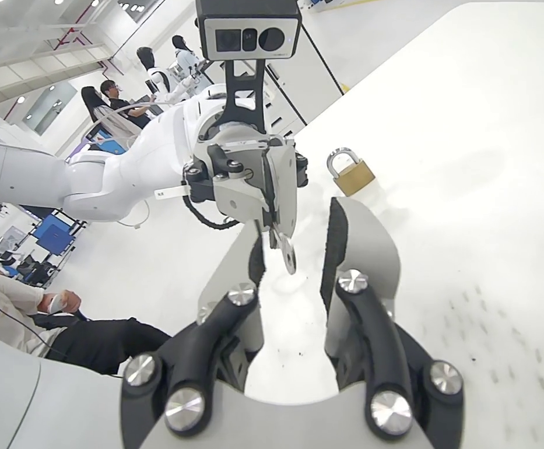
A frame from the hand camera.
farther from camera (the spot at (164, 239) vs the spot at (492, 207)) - the spot at (164, 239)
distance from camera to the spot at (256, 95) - 0.26 metres
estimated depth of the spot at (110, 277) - 3.26 metres
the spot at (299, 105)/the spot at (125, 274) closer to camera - the spot at (299, 105)
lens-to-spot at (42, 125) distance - 5.24 metres
